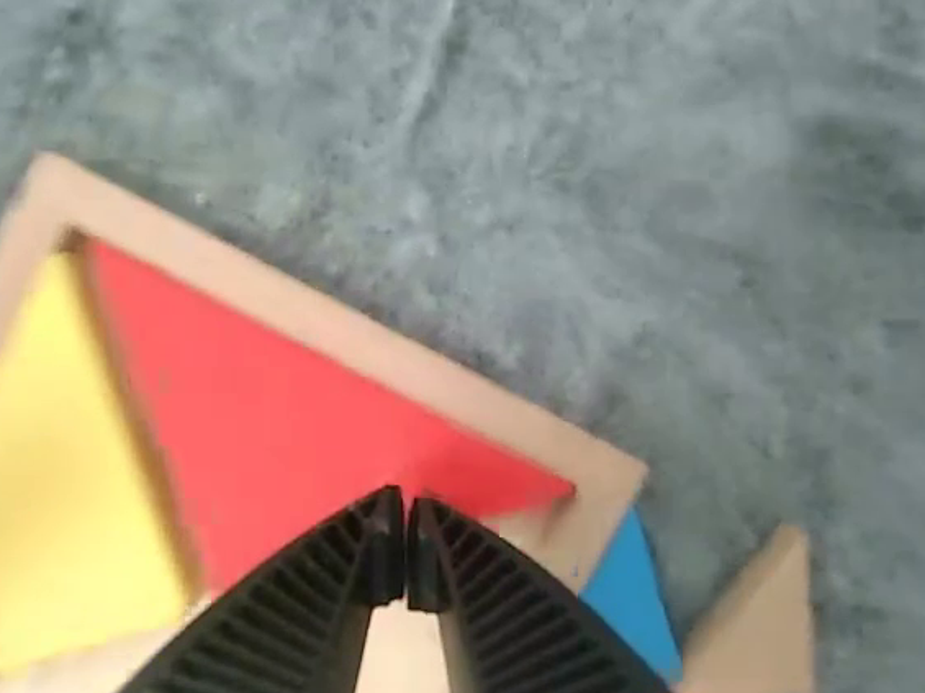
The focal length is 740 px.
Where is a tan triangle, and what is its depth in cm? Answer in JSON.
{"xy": [758, 629], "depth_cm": 14.1}
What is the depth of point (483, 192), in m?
0.140
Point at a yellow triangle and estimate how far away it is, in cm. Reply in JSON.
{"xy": [22, 493], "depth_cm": 13.3}
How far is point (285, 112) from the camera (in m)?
0.139
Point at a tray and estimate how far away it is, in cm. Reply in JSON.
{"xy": [351, 344], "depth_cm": 13.3}
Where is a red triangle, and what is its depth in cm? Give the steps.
Position in the image: (285, 412)
Opposite edges: (214, 591), (333, 360)
Size in pixels = √((333 − 214)² + (591 − 360)²) = 260 px
Actual size ≈ 4.8 cm
Depth = focal length × actual size / size in pixels = 740 × 4.8 / 260 = 13.7 cm
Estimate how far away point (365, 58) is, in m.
0.138
